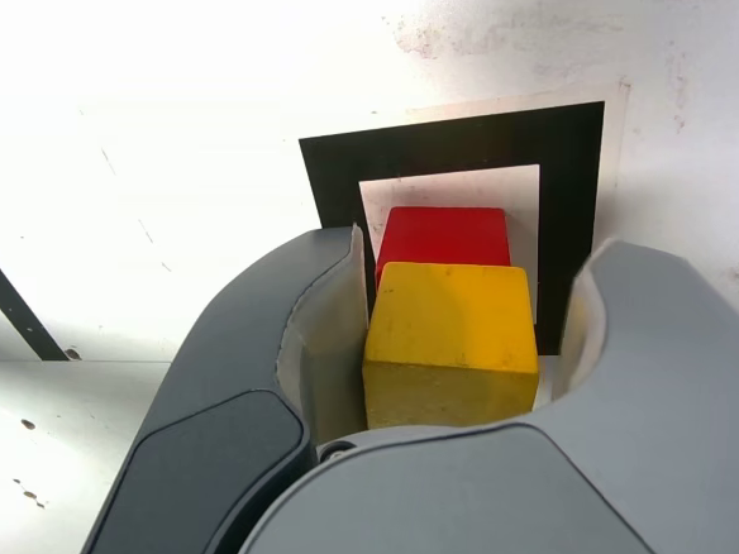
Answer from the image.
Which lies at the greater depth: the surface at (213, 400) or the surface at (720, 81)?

the surface at (720, 81)

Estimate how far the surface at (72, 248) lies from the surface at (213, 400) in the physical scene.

18.7 cm

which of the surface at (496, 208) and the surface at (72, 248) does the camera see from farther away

the surface at (72, 248)

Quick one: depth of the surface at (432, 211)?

17.5 cm

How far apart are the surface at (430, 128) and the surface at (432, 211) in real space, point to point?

2.9 cm

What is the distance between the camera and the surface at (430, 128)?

16.1 cm

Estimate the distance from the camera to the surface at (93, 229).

21.1 cm

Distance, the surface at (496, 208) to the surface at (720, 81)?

7.1 cm

